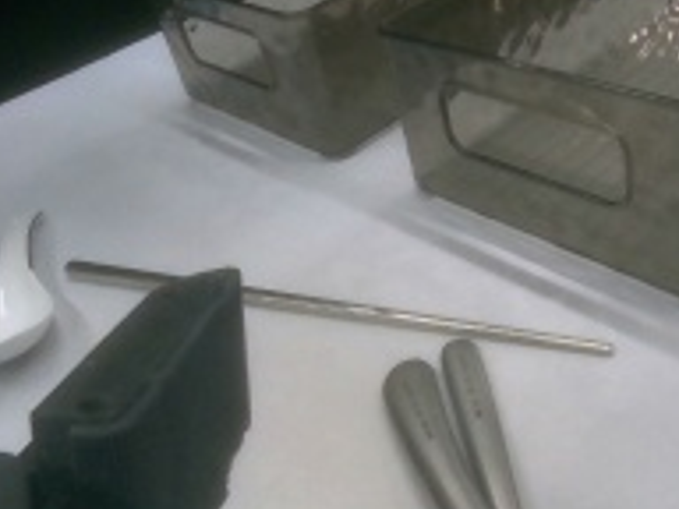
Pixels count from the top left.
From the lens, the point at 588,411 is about 9 inches away.
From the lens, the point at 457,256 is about 12 inches away.
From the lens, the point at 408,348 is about 11 inches away.
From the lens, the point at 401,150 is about 15 inches away.
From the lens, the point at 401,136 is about 15 inches away.
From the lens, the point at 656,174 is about 9 inches away.
